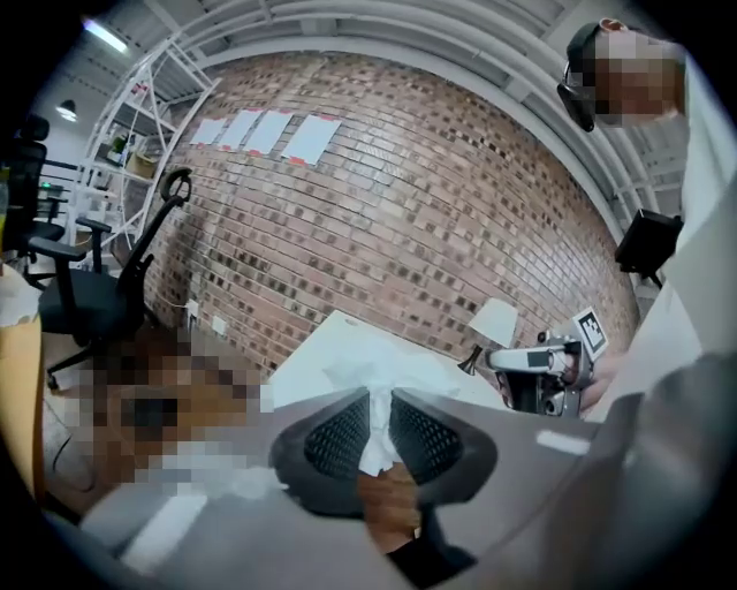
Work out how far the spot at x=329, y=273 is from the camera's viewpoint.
78.7 cm.
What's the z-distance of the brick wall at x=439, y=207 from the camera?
74.9 cm.
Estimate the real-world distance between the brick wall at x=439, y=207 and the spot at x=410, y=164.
26.3 cm.
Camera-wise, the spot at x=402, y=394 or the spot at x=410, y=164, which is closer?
The spot at x=402, y=394.
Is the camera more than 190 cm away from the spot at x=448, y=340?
No.
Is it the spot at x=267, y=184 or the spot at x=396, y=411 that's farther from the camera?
The spot at x=267, y=184.
